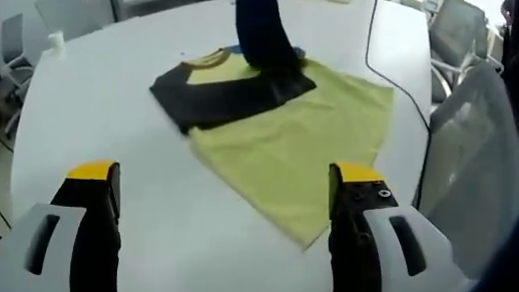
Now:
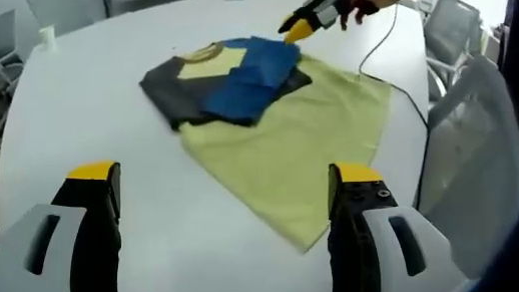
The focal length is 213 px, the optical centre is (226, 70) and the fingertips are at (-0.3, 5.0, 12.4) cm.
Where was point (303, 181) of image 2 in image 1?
[305, 182]
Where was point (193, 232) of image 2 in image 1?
[200, 231]
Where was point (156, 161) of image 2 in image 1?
[166, 163]
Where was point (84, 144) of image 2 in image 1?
[94, 148]
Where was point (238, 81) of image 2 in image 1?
[245, 87]
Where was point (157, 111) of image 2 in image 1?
[167, 116]
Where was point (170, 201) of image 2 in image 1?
[179, 201]
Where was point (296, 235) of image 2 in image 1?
[298, 235]
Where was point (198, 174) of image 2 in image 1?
[206, 176]
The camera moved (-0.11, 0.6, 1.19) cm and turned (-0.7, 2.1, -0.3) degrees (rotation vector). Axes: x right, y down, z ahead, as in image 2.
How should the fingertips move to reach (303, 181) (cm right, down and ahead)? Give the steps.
In image 1: (305, 182)
Lens distortion: too large to triangulate
Depth by eye: about 21.0 cm
Right of the camera: about 8.8 cm
Down from the camera: about 12.7 cm
From the fingertips = (right, down, depth) - fingertips = (8.8, 12.7, 21.0) - (-0.3, 5.0, 12.4) = (9.1, 7.7, 8.6) cm
Is that point where the fingertips would close? no
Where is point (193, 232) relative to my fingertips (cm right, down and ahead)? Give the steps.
In image 1: (200, 231)
Lens distortion: too large to triangulate
Depth by eye: about 16.4 cm
Right of the camera: about -3.2 cm
Down from the camera: about 15.9 cm
From the fingertips = (right, down, depth) - fingertips = (-3.2, 15.9, 16.4) - (-0.3, 5.0, 12.4) = (-2.9, 10.9, 4.0) cm
Is that point where the fingertips would close? no
